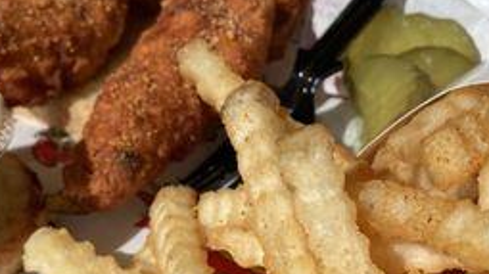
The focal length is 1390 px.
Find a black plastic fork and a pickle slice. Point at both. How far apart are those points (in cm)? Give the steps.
Black plastic fork: pixel (355, 16), depth ≈ 40.4 cm
Pickle slice: pixel (409, 35), depth ≈ 39.7 cm
Difference in the image plane ≈ 1.6 cm
Depth difference = 40.4 − 39.7 = 0.7 cm
Total distance = √(difference in the image plane² + depth difference²) = √(1.6² + 0.7²) = 1.7 cm
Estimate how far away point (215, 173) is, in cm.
38.1
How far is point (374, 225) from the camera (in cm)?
29.2
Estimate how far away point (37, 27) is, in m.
0.41
